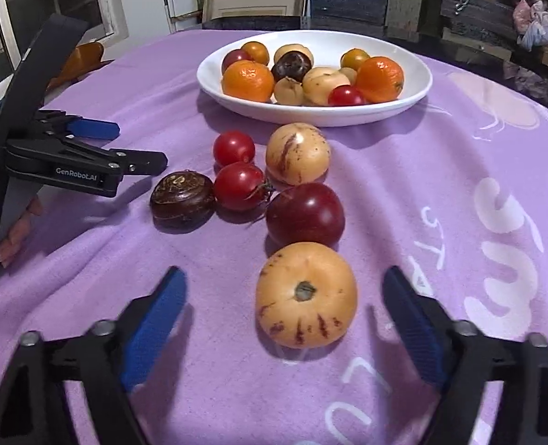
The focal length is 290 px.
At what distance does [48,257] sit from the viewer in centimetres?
15.2

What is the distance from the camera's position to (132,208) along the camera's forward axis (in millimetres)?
190

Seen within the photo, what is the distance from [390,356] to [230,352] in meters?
0.078

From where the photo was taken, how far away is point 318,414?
106 millimetres

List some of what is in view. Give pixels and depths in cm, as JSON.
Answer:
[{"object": "dark red fruit", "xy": [305, 215], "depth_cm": 13.5}, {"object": "yellow striped fruit", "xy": [306, 294], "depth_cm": 11.0}, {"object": "white oval plate", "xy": [316, 118], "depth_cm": 20.3}, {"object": "brown-black fruit", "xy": [181, 199], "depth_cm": 16.9}]

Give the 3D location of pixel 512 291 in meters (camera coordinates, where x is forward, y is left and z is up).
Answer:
(0.126, -0.145, -0.047)

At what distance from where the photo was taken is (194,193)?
6.73 inches

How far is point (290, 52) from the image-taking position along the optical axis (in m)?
0.256

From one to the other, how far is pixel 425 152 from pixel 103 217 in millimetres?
262

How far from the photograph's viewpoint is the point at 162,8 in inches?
45.54

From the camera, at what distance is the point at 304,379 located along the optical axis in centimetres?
11.8

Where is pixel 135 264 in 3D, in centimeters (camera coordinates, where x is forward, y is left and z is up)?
(16.3, 8.6, -2.8)

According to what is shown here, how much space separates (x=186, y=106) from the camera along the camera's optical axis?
28.5 cm

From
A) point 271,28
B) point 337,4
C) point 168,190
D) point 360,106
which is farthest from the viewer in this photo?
point 337,4

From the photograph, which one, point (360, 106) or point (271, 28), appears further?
point (271, 28)

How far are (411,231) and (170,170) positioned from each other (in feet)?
0.596

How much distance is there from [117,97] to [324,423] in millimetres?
435

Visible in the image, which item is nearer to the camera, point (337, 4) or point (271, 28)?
point (271, 28)
